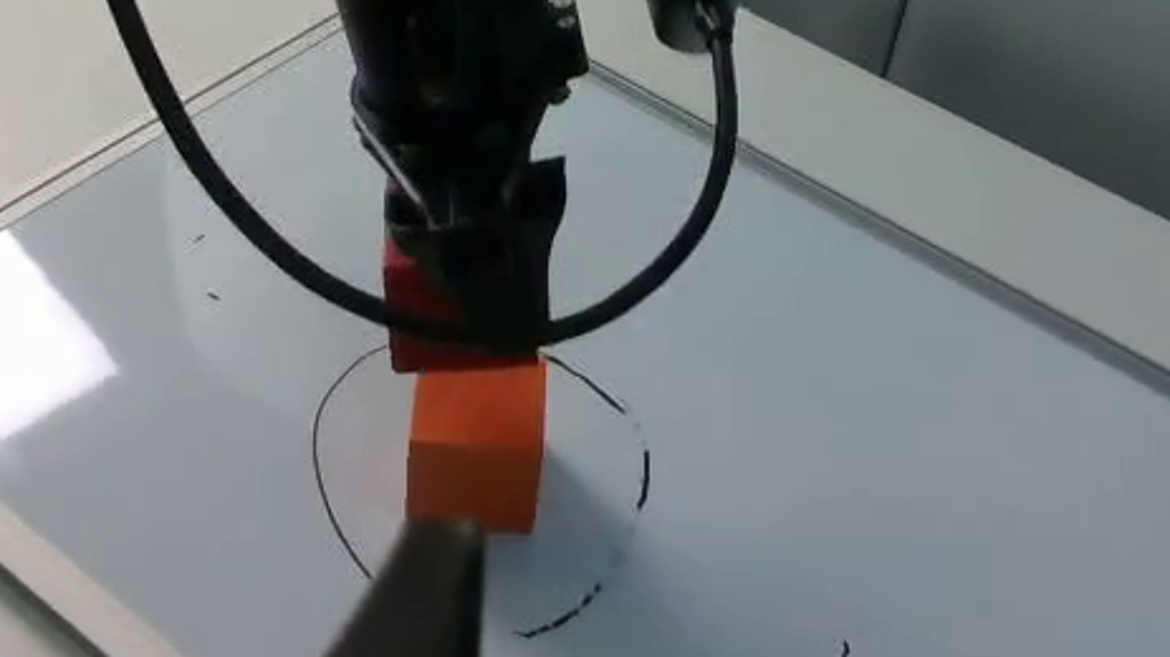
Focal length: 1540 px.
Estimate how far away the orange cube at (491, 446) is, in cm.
53.7
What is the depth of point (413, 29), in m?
0.421
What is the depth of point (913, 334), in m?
0.687
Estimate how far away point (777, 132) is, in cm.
79.3
